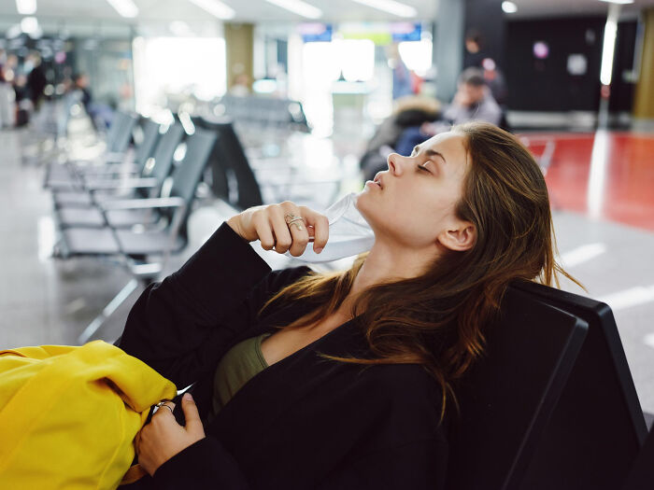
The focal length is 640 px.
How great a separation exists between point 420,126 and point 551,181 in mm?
3355

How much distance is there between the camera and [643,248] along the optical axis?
14.9ft

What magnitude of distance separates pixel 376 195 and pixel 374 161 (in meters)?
3.74

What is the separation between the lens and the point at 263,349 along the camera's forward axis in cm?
126

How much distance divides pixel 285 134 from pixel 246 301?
11089 millimetres

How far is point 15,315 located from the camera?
3250mm

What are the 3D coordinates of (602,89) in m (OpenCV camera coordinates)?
(8.87, -5.03, 20.47)

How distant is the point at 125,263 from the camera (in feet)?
9.55

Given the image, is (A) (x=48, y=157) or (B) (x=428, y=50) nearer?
(A) (x=48, y=157)

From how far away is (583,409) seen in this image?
3.12 ft

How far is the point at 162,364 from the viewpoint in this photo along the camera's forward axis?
1.28m

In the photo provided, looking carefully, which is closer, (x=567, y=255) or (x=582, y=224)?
(x=567, y=255)

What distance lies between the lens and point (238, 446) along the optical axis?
1.07 m

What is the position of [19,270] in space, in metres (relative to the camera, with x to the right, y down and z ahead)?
(-1.96, 0.16, 4.05)

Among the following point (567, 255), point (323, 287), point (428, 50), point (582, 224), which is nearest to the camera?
point (323, 287)

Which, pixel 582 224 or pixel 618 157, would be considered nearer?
pixel 582 224

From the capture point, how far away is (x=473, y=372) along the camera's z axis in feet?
3.37

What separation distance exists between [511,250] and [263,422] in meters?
0.51

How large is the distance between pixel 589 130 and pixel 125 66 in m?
13.2

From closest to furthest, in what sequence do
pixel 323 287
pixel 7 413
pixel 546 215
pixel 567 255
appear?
pixel 7 413
pixel 546 215
pixel 323 287
pixel 567 255

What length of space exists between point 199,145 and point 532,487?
8.84ft

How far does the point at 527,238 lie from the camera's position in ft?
3.63

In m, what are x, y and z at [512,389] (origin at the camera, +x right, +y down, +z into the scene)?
(0.27, 0.21, 0.93)
